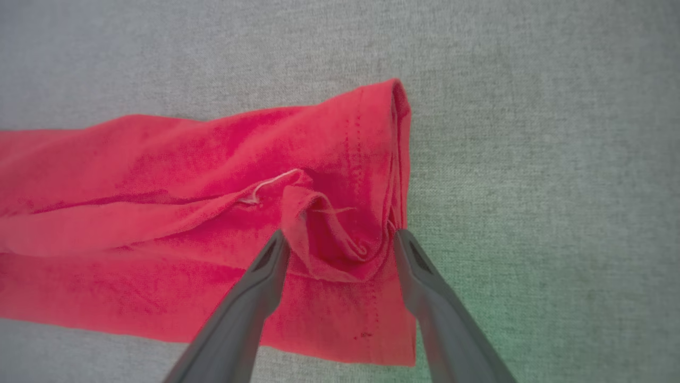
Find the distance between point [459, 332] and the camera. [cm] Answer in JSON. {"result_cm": 6.4}
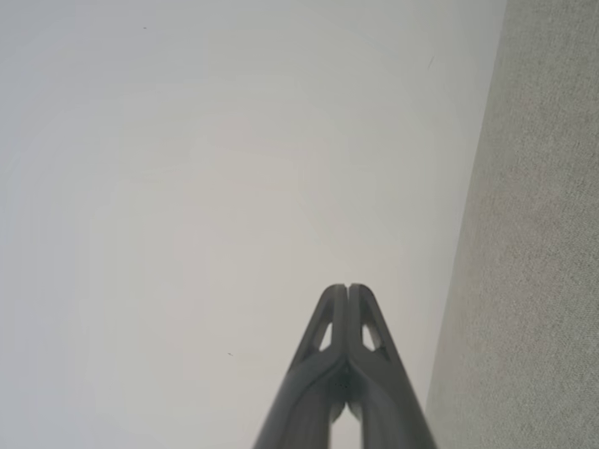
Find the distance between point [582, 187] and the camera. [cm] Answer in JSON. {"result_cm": 17.8}
